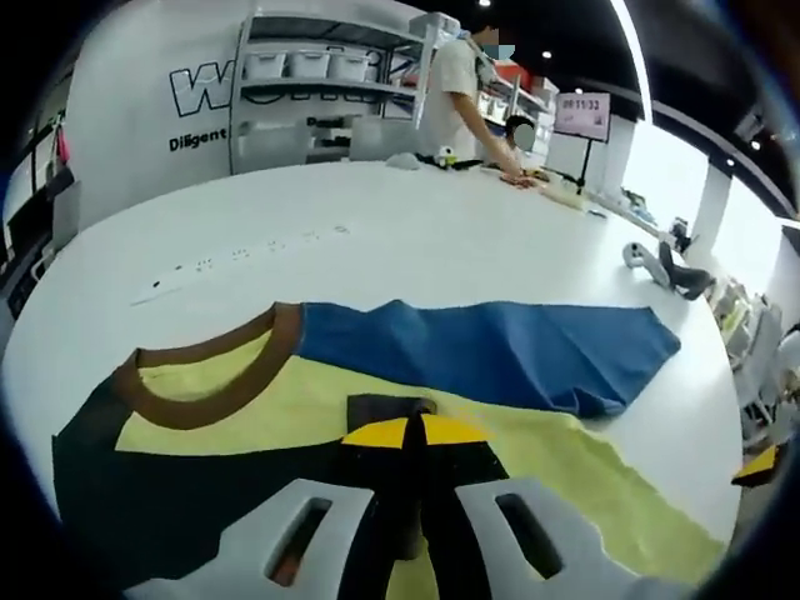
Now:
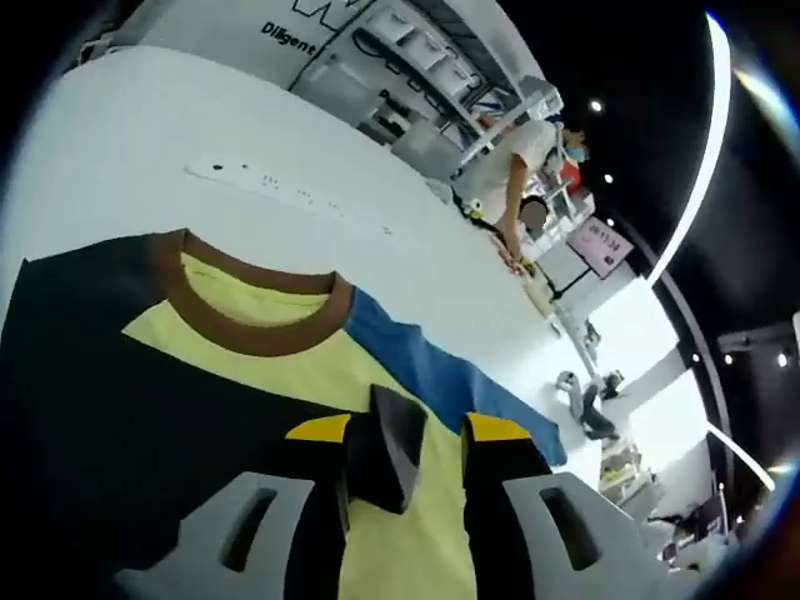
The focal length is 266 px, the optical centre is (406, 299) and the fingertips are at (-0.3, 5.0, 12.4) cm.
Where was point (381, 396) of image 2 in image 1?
[358, 409]
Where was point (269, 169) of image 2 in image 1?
[200, 255]
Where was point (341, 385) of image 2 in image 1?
[310, 414]
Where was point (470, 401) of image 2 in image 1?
[504, 346]
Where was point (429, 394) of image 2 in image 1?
[434, 369]
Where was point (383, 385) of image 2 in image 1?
[361, 393]
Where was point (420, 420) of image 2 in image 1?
[417, 417]
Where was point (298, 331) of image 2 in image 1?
[244, 382]
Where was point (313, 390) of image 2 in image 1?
[278, 434]
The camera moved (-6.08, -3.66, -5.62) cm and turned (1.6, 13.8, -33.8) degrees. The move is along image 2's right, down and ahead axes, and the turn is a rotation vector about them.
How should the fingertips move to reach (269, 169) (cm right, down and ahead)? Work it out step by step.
Same point in image 1: (200, 255)
Lens distortion: too large to triangulate
Depth by eye ≈ 23.5 cm
Right of the camera ≈ -14.9 cm
Down from the camera ≈ -14.1 cm
Offset = (right, down, depth) − fingertips = (-14.9, -14.1, 23.5) − (-0.3, 5.0, 12.4) = (-14.6, -19.1, 11.1) cm
Is that point where the fingertips would close? no
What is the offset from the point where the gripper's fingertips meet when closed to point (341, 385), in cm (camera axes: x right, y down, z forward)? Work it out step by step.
Same point in image 1: (310, 414)
Lens distortion: too large to triangulate
Depth by eye ≈ 15.1 cm
Right of the camera ≈ -3.9 cm
Down from the camera ≈ 5.2 cm
Offset = (right, down, depth) − fingertips = (-3.9, 5.2, 15.1) − (-0.3, 5.0, 12.4) = (-3.6, 0.2, 2.7) cm
Is that point where the fingertips would close? no
